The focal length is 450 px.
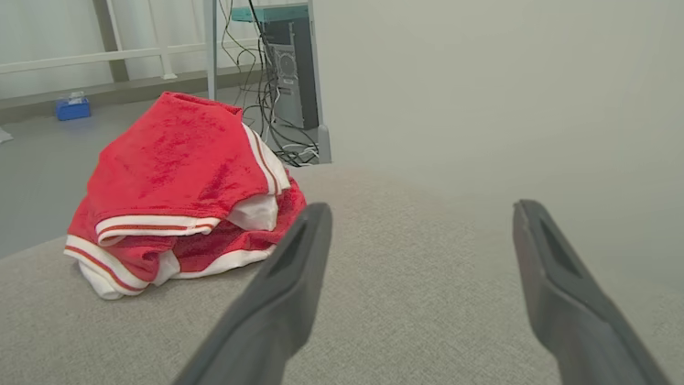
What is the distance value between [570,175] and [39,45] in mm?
2314

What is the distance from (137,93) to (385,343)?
2.33m

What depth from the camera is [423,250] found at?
39.0cm

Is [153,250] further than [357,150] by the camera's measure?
No

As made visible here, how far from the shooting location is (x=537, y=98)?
2.131 ft

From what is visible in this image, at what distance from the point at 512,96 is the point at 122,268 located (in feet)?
1.89

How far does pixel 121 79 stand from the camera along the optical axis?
7.646 ft

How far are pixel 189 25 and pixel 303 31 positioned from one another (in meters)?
1.00

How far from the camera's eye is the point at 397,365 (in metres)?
0.27

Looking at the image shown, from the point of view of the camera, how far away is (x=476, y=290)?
329 mm

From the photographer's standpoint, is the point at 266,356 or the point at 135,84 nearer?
the point at 266,356

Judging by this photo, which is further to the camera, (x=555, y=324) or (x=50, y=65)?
(x=50, y=65)

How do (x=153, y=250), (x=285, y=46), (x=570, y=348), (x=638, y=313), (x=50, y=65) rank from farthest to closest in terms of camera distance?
1. (x=50, y=65)
2. (x=285, y=46)
3. (x=153, y=250)
4. (x=638, y=313)
5. (x=570, y=348)

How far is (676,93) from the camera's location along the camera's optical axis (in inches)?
19.16

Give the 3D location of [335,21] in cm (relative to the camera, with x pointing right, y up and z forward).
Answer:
(-1.4, 38.5, 102.1)

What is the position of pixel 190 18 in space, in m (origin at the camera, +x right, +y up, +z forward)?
(-0.743, 0.867, 2.368)

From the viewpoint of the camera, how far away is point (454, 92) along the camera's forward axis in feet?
2.58

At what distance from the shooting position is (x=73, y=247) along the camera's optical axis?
0.39m

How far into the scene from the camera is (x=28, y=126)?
2189 mm

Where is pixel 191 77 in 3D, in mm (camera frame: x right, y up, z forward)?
(-726, 567, 2349)

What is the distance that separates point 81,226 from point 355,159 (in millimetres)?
771

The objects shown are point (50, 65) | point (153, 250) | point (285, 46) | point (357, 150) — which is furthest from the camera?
point (50, 65)

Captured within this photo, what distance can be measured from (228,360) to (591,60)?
0.64 m
